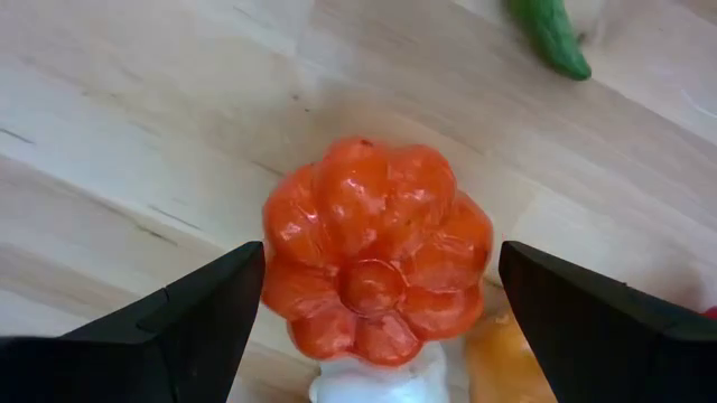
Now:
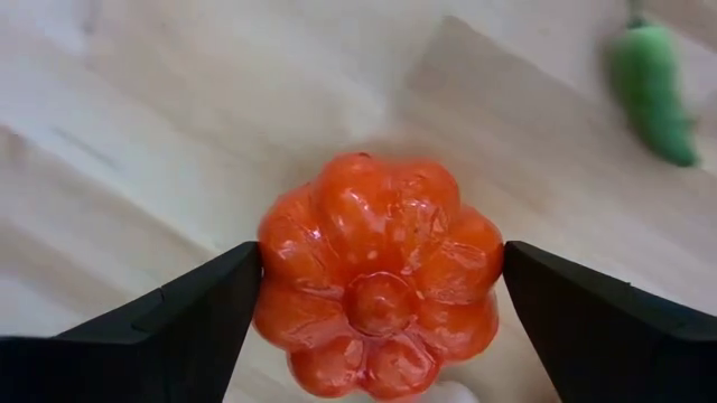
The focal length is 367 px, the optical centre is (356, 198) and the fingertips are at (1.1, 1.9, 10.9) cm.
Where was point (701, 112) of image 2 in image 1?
[590, 25]
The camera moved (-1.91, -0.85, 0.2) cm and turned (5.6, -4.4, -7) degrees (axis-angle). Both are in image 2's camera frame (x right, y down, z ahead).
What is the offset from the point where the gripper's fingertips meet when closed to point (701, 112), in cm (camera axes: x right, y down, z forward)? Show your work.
Match in image 1: (590, 25)
Lens distortion: small
Without the rotation = (590, 25) rotated by (-5.6, 4.4, 7) degrees = (640, 90)
Shift in x = 640 - 701 = -61 px
Pixels from centre = 640 - 356 = 284 px
Depth = (focal length * move right - pixels from centre * move ahead) / shift = (367 * (-1.91) - 284 * 0.2) / (-61) = (-700.97 - 56.8) / (-61) = -757.77 / (-61) = 12.4 cm
Right of the camera ≈ 11.9 cm
Down from the camera ≈ -3.0 cm
Offset = (right, down, depth) - fingertips = (11.9, -3.0, 12.4) - (1.1, 1.9, 10.9) = (10.8, -4.9, 1.5) cm
If I closed now, would that point be between the fingertips? no
